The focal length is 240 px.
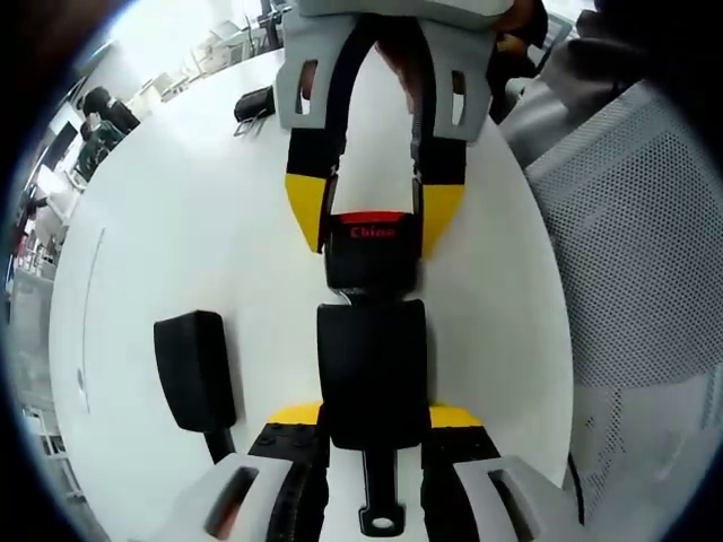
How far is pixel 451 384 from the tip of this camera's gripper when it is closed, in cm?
4.3

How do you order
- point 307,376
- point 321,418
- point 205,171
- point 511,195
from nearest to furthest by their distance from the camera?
point 321,418 < point 307,376 < point 511,195 < point 205,171

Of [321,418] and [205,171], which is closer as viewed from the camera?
[321,418]

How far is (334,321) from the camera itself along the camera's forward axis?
0.343 feet

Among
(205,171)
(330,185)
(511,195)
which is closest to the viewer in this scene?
(330,185)

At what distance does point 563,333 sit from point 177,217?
338 millimetres

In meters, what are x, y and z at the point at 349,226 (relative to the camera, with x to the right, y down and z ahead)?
(-0.012, -0.031, 0.122)

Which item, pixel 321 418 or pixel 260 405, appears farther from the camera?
pixel 260 405

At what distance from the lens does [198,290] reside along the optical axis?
0.146 metres

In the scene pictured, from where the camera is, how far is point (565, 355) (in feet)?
0.401

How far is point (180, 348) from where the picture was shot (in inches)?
4.12

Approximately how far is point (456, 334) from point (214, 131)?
0.334 metres

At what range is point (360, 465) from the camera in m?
0.114

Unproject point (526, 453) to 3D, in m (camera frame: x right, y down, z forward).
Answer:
(0.106, 0.114, 0.107)

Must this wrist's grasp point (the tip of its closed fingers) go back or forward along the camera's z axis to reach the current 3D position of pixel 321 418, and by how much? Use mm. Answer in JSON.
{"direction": "back", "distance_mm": 28}

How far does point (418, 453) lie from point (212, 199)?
24.9 cm

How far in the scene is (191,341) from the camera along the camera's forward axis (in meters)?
0.107

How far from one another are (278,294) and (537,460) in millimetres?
215

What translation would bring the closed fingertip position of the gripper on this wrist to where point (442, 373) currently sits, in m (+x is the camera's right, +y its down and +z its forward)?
(0.037, -0.009, 0.011)

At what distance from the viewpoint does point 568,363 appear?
0.396 feet

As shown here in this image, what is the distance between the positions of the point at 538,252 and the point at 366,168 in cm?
14.1

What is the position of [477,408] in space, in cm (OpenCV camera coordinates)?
(6.3, 7.3, 11.9)

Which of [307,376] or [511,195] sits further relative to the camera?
[511,195]

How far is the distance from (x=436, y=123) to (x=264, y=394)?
174mm

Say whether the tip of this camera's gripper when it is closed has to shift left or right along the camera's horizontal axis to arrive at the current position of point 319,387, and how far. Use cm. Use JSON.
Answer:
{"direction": "left", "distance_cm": 3.4}

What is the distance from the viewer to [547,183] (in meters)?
0.152

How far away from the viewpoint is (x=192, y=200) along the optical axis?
170mm
